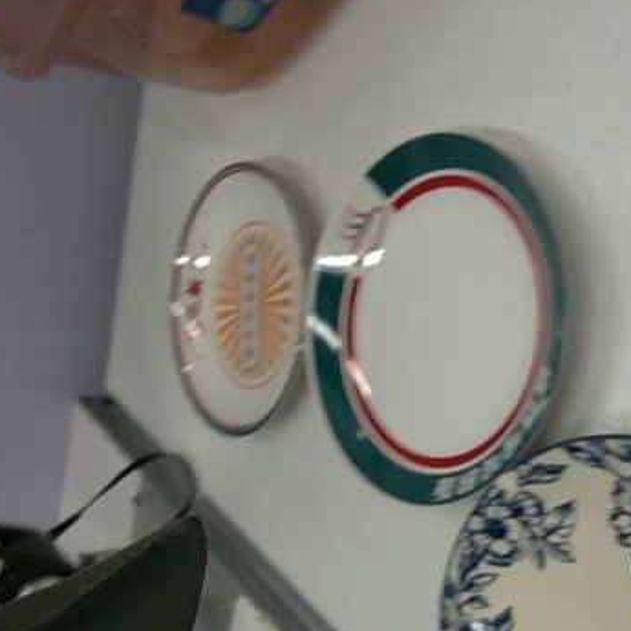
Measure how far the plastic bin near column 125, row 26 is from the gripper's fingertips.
It measures 404 mm.
